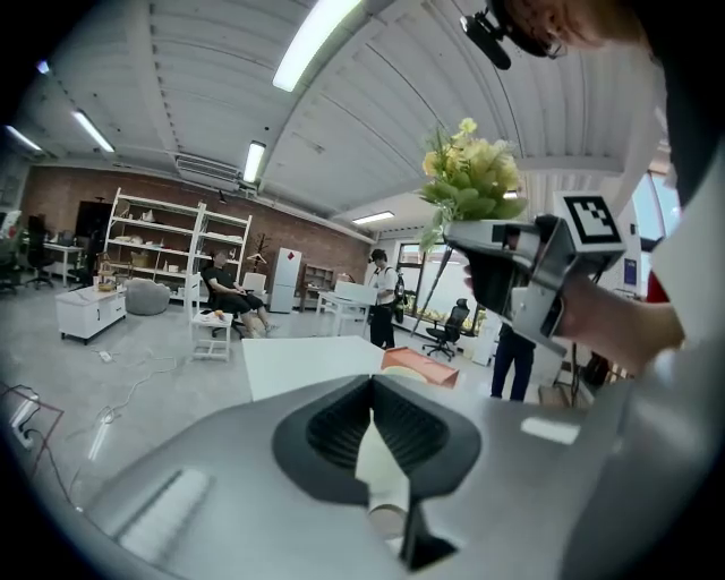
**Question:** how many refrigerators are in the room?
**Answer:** just one

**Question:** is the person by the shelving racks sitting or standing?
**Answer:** They're sitting in a chair.

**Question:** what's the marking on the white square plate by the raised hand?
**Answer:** It's a black and white blocky fiducial marker.

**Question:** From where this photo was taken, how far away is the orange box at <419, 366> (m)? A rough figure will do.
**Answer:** That's 0.5 meters.

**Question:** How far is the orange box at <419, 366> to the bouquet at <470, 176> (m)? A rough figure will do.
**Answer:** Estimated: 0.5 meters.

